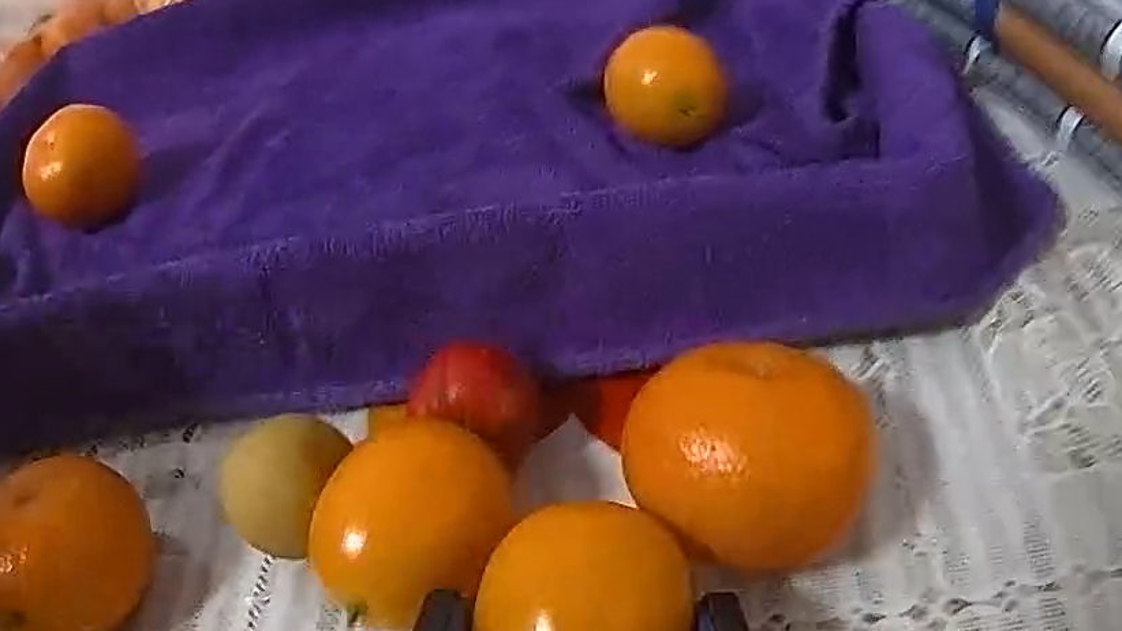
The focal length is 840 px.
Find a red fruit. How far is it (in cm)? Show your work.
Pixel: (478, 388)
Opposite edges: (425, 367), (542, 425)
Apparent size = √((542 − 425)² + (425 − 367)²) = 131 px
True size ≈ 2.4 cm
Distance = focal length × true size / apparent size = 840 × 2.4 / 131 = 15.4 cm
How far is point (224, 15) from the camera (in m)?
0.304
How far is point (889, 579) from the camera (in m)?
0.130
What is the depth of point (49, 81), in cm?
30.1
